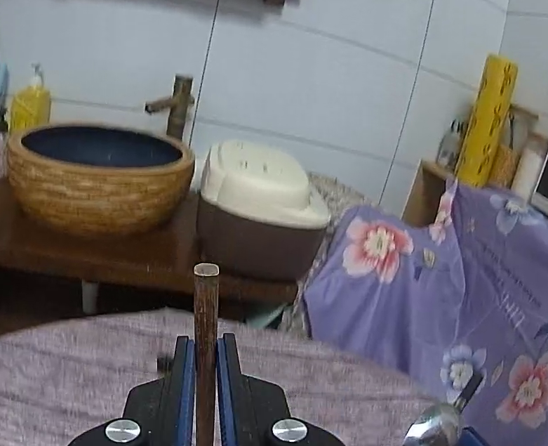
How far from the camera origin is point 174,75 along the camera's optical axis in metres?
1.028

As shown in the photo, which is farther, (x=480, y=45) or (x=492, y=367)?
(x=480, y=45)

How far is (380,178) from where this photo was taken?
1.284 meters

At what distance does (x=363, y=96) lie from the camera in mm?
1167

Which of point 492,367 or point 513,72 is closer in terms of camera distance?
point 492,367

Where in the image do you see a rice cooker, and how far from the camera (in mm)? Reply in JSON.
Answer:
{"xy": [261, 202], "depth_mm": 680}

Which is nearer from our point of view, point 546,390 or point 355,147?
point 546,390

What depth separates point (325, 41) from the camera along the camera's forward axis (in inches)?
42.51

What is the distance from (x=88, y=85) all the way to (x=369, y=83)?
0.758 meters

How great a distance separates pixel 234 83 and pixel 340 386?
807mm

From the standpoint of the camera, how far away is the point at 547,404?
2.086ft

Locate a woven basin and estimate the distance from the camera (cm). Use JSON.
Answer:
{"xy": [99, 181], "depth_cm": 66.1}

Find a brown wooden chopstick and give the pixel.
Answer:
(205, 300)

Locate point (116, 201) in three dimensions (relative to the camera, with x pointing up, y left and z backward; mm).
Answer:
(37, 263, -691)

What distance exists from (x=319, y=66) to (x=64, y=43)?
666mm

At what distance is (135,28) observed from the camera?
37.63 inches

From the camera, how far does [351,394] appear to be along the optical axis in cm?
52.8

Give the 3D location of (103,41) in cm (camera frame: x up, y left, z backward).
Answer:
(46.0, 41.0, -94.9)

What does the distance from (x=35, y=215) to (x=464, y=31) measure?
1268mm

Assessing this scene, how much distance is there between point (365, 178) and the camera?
1271mm
